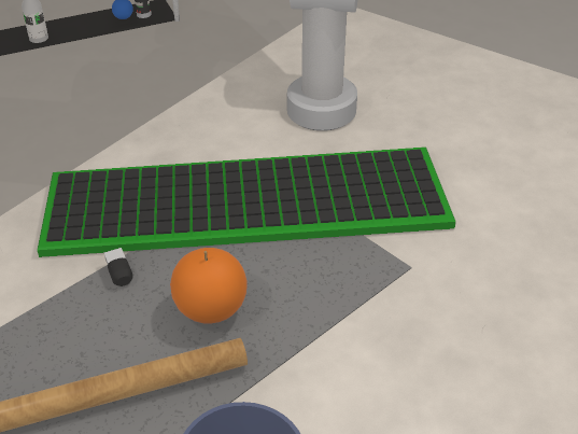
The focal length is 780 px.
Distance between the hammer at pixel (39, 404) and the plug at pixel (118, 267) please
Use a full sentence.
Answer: The estimated distance from the plug at pixel (118, 267) to the hammer at pixel (39, 404) is 0.168 m.
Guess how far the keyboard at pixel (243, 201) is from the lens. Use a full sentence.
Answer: The keyboard at pixel (243, 201) appears at a camera distance of 0.846 m.
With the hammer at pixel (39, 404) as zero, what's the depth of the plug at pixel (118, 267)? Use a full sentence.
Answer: The depth offset of the plug at pixel (118, 267) relative to the hammer at pixel (39, 404) is 0.125 m.
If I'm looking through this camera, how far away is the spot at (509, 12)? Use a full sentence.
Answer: The spot at (509, 12) appears at a camera distance of 2.483 m.
